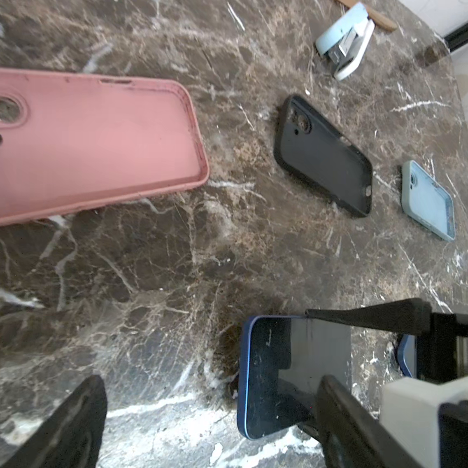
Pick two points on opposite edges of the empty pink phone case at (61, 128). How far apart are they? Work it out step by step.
Physical size ~ 7.9 cm
Edges: (50, 72), (78, 211)
Apparent size = sqrt((78 - 50)**2 + (211 - 72)**2) = 142 px
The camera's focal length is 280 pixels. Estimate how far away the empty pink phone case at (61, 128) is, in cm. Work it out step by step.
Distance = focal length * physical size / apparent size = 280 * 7.9 / 142 = 15.6 cm
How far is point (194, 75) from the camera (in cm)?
22.6
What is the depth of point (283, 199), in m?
0.259
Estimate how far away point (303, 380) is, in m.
0.207
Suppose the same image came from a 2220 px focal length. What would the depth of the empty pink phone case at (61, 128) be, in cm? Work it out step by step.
Distance = focal length * physical size / apparent size = 2220 * 7.9 / 142 = 123.5 cm
